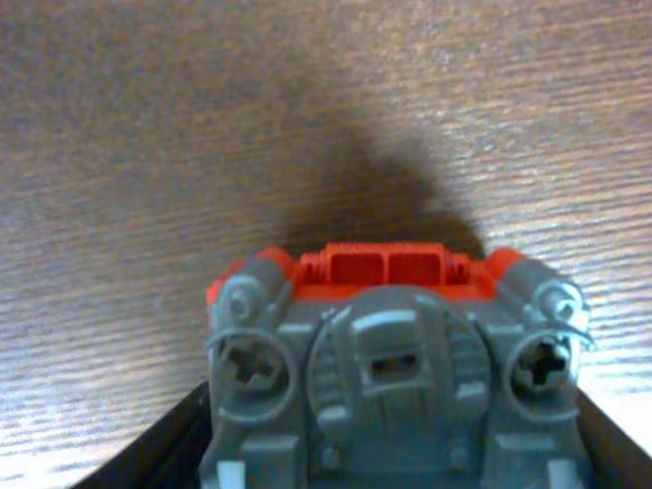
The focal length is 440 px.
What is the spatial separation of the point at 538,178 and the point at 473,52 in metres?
0.04

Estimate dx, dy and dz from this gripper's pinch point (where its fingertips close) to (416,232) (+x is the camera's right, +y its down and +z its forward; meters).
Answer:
(0.017, -0.038, 0.020)

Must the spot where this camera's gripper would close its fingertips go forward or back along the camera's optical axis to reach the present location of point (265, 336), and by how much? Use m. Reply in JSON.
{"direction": "back", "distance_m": 0.023}

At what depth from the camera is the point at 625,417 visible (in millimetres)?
124

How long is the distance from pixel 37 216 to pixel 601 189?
0.15 meters

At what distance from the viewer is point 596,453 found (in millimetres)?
60

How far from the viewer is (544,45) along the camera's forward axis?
0.351 ft

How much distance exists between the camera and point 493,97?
0.11m

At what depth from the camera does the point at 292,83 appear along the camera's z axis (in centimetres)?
10.9

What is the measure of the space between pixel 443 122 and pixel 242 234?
0.06m

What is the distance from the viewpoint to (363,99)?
0.359 ft

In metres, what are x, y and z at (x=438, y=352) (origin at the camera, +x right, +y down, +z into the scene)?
(0.018, 0.017, 0.069)

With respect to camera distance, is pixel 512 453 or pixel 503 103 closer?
pixel 512 453

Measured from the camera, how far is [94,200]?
11.4 centimetres

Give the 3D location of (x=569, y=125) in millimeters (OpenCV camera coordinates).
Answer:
(64, -31, 110)

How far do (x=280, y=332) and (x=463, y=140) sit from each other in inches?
2.78

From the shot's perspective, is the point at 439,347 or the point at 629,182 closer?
the point at 439,347

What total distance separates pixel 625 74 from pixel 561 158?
1.06 inches

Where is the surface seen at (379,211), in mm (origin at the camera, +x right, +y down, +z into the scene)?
(14, -9, 114)

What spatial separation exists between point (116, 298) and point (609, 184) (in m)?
0.13

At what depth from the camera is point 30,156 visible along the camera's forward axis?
112mm

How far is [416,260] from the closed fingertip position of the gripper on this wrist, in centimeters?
3.4

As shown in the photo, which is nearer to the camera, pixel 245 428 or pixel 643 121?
pixel 245 428

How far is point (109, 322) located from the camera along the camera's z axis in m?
0.12

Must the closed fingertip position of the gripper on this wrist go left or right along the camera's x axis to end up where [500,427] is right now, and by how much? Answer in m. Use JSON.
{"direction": "right", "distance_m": 0.021}
